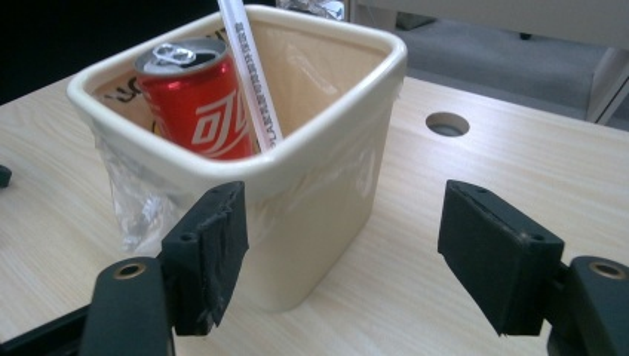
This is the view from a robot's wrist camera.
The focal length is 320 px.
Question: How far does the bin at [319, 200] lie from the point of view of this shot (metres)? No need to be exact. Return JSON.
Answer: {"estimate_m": 0.18}

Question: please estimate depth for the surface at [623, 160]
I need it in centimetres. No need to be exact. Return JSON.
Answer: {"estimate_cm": 33}

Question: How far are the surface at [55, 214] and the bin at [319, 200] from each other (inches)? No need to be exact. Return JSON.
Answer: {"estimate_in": 11}

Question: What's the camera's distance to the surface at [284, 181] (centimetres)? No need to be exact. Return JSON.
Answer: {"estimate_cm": 13}

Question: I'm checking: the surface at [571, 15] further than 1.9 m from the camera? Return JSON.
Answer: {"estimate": false}

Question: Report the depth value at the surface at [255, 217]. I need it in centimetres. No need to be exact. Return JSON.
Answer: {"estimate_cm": 14}

